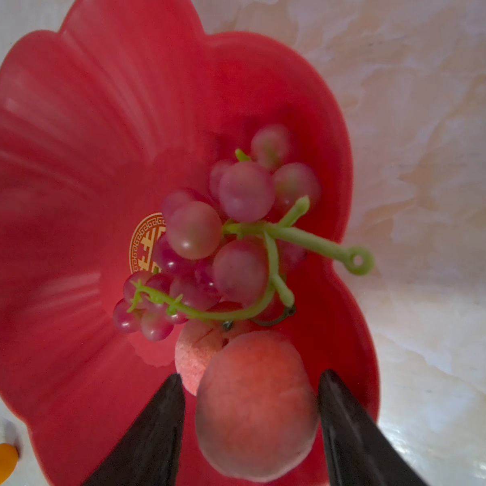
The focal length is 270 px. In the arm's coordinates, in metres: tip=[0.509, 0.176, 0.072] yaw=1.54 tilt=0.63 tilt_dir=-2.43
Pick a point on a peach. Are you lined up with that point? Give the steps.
Peach: at (257, 409)
Where the gripper would land, going straight down: (248, 386)
Error right in the image ≈ 0.008 m
Error up in the image ≈ 0.001 m
Image right, in the arm's axes = (cos(yaw), sin(yaw)) = (cos(1.54), sin(1.54)) = (0.031, 1.000)
Image up, in the arm's axes = (-sin(yaw), cos(yaw)) = (-1.000, 0.031)
Move = error right * image right + error up * image up = 0.008 * (0.031, 1.000) + 0.001 * (-1.000, 0.031) = (-0.001, 0.008) m
Goal = tip + move = (0.509, 0.176) + (-0.001, 0.008) = (0.508, 0.184) m
Length of the move = sqrt((-0.001)^2 + 0.008^2) = 0.008 m
Lined up (within 0.02 m)? 0.008 < 0.02, so yes
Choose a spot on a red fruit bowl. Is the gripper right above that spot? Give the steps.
Red fruit bowl: at (128, 98)
Where the gripper would land, going straight down: (248, 386)
Error right in the image ≈ -0.083 m
Error up in the image ≈ 0.116 m
Image right, in the arm's axes = (cos(yaw), sin(yaw)) = (cos(1.54), sin(1.54)) = (0.031, 1.000)
Image up, in the arm's axes = (-sin(yaw), cos(yaw)) = (-1.000, 0.031)
Move = error right * image right + error up * image up = -0.083 * (0.031, 1.000) + 0.116 * (-1.000, 0.031) = (-0.119, -0.079) m
Goal = tip + move = (0.509, 0.176) + (-0.119, -0.079) = (0.390, 0.097) m
Length of the move = sqrt((-0.119)^2 + (-0.079)^2) = 0.143 m
Lined up (within 0.02 m)? 0.143 >= 0.02, so no
